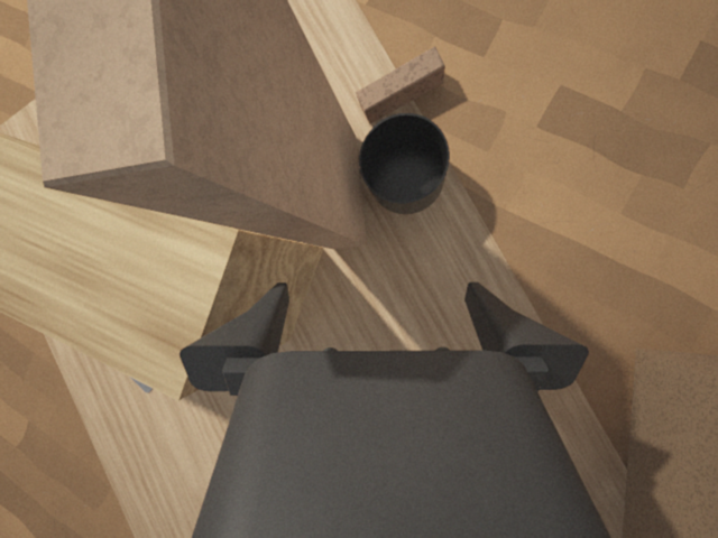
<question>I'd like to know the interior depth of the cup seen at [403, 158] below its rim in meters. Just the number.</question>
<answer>0.039</answer>
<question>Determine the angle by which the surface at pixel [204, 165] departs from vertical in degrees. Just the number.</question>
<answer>0</answer>
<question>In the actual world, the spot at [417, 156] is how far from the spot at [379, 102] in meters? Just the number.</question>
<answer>0.041</answer>
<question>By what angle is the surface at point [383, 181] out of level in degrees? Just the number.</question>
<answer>0</answer>
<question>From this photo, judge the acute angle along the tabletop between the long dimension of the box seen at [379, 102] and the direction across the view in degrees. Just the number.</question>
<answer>26</answer>
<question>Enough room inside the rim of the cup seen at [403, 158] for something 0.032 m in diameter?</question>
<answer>yes</answer>
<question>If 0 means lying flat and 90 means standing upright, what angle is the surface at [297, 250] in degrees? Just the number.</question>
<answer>90</answer>
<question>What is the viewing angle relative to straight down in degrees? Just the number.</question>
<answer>10</answer>
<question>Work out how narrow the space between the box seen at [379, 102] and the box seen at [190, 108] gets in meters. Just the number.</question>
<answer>0.012</answer>
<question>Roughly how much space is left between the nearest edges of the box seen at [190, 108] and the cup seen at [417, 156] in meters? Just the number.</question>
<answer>0.006</answer>
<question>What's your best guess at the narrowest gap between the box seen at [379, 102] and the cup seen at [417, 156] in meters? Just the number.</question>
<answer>0.019</answer>
